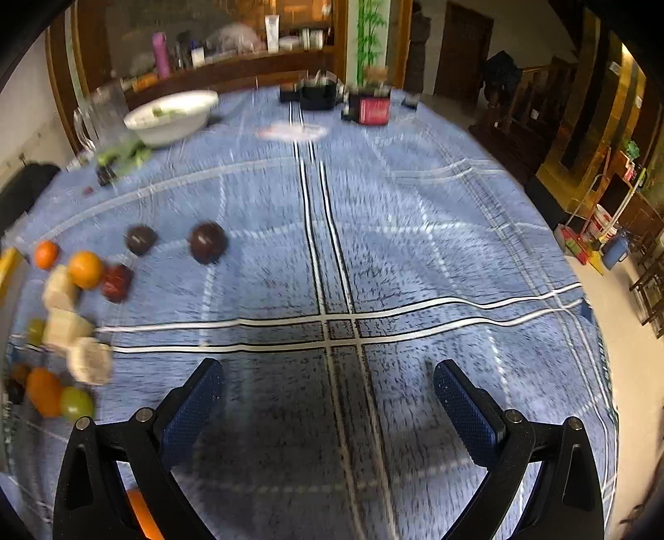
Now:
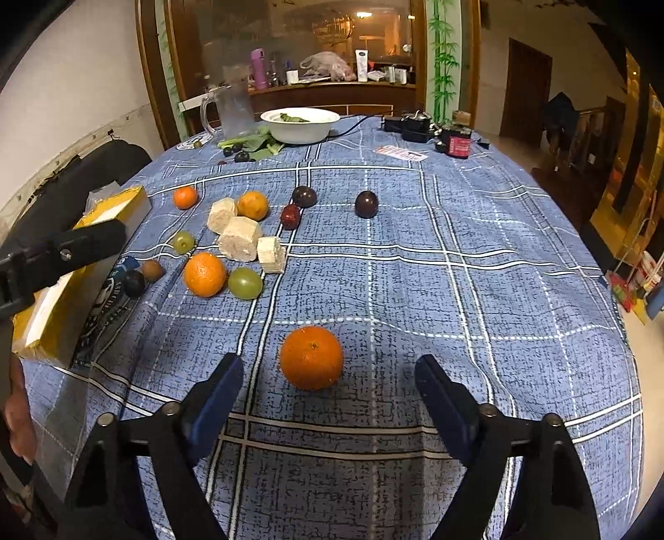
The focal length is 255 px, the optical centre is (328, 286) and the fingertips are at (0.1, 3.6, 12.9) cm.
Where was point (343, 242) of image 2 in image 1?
[170, 321]
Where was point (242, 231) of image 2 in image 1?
[57, 332]
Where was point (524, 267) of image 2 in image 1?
[468, 332]
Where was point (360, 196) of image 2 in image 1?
[193, 234]
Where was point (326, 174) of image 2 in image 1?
[174, 193]
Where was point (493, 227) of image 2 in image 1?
[418, 240]
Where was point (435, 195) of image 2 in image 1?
[323, 196]
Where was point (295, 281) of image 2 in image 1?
[116, 401]
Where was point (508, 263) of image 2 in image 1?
[440, 326]
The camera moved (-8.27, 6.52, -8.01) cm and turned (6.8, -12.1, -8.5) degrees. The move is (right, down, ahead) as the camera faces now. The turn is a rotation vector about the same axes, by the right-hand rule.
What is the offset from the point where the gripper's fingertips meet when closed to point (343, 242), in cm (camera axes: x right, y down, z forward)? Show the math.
In image 1: (170, 321)
Lens distortion: too large to triangulate
Estimated depth ≈ 22.7 cm
Right of the camera = (x - centre x) × depth / focal length = (343 - 328) × 22.7 / 255 = 1.3 cm
Down from the camera = (y - centre y) × depth / focal length = (242 - 286) × 22.7 / 255 = -3.9 cm
From the fingertips = (right, down, depth) - fingertips = (1.3, -3.9, 22.7) - (0.1, 3.6, 12.9) = (1.2, -7.5, 9.8) cm
Would closing now pinch that exact spot? no
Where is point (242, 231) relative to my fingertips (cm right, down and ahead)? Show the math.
In image 1: (57, 332)
Lens distortion: too large to triangulate
Estimated depth ≈ 20.0 cm
Right of the camera ≈ -7.1 cm
Down from the camera ≈ -4.6 cm
From the fingertips = (right, down, depth) - fingertips = (-7.1, -4.6, 20.0) - (0.1, 3.6, 12.9) = (-7.2, -8.2, 7.1) cm
Would closing now pinch that exact spot? no
